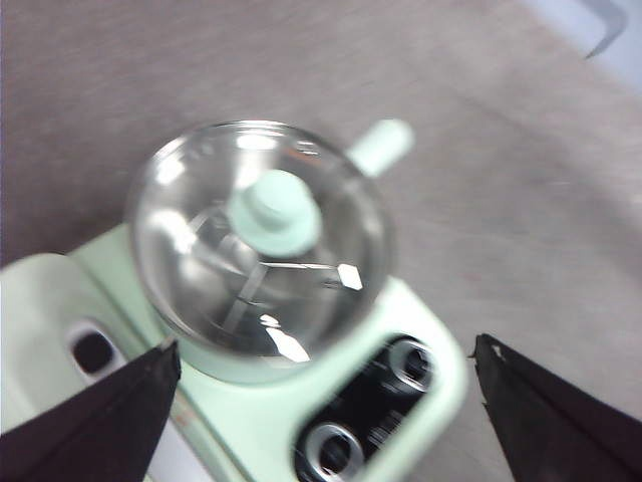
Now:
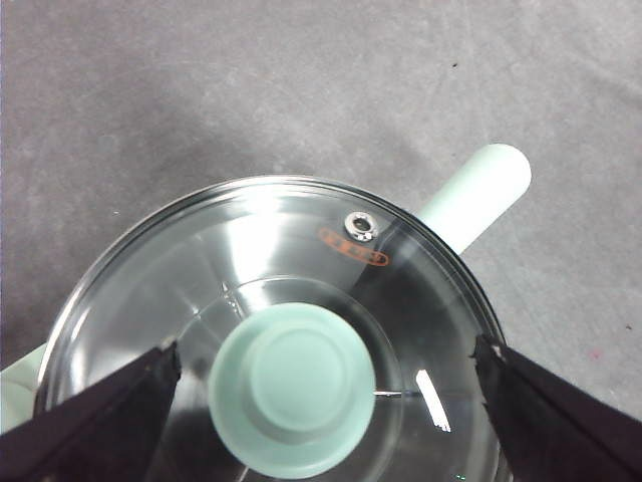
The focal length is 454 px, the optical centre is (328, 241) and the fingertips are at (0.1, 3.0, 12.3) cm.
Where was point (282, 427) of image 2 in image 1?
[274, 217]
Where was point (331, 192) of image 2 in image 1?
[287, 131]
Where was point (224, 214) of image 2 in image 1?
[229, 139]
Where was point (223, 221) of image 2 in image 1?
[226, 144]
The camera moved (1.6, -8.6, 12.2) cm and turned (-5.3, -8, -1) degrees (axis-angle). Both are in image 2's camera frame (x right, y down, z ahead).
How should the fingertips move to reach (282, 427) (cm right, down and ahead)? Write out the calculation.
Same point in image 1: (274, 217)
Lens distortion: small
With the camera's turn undone = (274, 217) rotated by (5.3, 8, 1) degrees = (338, 174)
Disparity in y = 174 − 427 = -253 px
Pixels from centre = 174 − 241 = -67 px
Depth = (focal length × move down − pixels from centre × move ahead) / disparity = (454 × (-8.6) − (-67) × 12.2) / (-253) = (-3904.4 − (-817.4)) / (-253) = -3087 / (-253) = 12.2 cm
Right of the camera = (x − centre x) × depth / focal length = (282 − 328) × 12.2 / 454 = -1.2 cm
Down from the camera = (y − centre y) × depth / focal length = (427 − 241) × 12.2 / 454 = 5.0 cm
From the fingertips = (right, down, depth) − fingertips = (-1.2, 5.0, 12.2) − (0.1, 3.0, 12.3) = (-1.3, 2.0, -0.1) cm
If I closed now, would that point be between the fingertips? no
